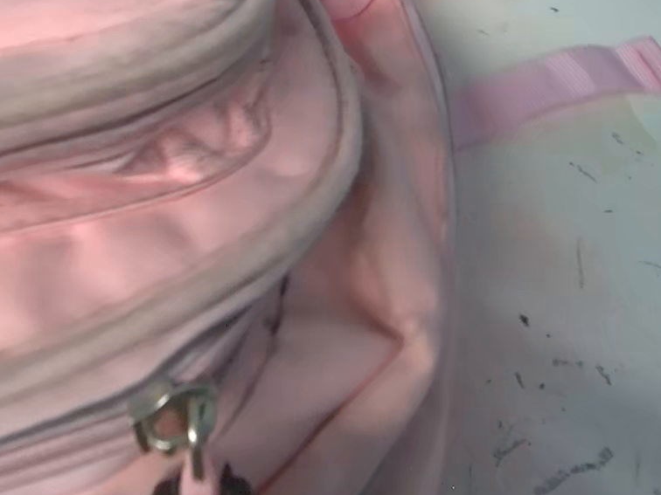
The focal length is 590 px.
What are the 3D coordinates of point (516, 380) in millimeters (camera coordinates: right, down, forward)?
(58, 40, 223)

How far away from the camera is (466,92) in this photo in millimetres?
273

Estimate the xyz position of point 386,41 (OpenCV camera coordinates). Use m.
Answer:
(0.023, -0.083, 0.259)

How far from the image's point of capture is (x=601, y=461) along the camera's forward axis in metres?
0.21

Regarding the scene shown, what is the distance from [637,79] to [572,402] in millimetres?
139

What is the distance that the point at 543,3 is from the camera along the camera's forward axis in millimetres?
299

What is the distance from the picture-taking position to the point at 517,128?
266 mm

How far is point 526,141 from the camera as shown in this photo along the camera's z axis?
0.866 feet

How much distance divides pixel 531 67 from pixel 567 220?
7.2cm

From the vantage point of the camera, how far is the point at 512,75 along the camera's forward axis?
0.28m

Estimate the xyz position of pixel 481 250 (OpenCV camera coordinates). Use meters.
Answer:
(0.053, 0.000, 0.242)

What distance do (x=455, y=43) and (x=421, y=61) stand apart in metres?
0.04

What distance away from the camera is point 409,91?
245mm

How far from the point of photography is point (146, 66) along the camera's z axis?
0.11 metres

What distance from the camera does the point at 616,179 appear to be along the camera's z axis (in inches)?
10.22

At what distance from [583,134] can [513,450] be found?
0.12 metres
